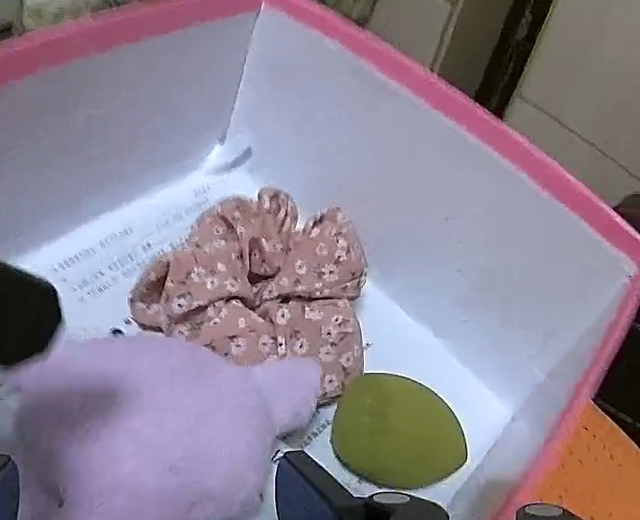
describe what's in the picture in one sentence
A wrist or gripper camera looks down into a white-walled box with a pink rim holding a floral scrunchie, a fuzzy light purple plush and a smooth olive green rounded object.
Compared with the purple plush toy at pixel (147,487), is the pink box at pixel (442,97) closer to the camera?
no
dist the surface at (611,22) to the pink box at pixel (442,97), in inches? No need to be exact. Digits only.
27
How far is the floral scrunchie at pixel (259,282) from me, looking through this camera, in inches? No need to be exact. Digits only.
11
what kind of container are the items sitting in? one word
Box
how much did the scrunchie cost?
Can't tell its price from the photo.
